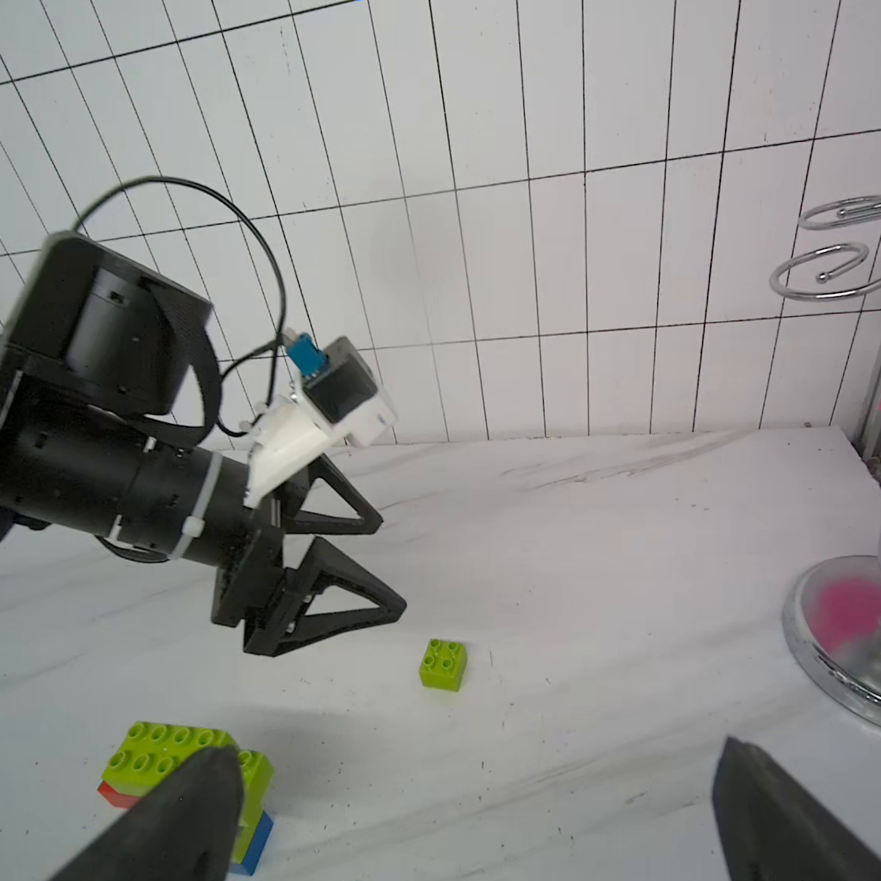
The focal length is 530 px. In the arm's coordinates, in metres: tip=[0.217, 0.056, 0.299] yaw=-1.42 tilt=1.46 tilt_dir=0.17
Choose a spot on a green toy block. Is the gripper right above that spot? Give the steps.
Green toy block: at (444, 661)
Spot straight below the gripper: below the picture
Offset right in the picture ≈ -0.067 m
Offset up in the picture ≈ 0.235 m
Picture right, in the arm's axes = (cos(yaw), sin(yaw)) = (cos(-1.42), sin(-1.42)) = (0.150, -0.989)
Picture up, in the arm's axes = (-sin(yaw), cos(yaw)) = (0.989, 0.150)
Move = offset right · picture right + offset up · picture up = -0.067 · (0.150, -0.989) + 0.235 · (0.989, 0.150) = (0.222, 0.102) m
New position = tip + move = (0.217, 0.056) + (0.222, 0.102) = (0.439, 0.158) m
Length of the move = √(0.222² + 0.102²) = 0.244 m
Lined up (within 0.02 m)? 0.244 ≥ 0.02, so no
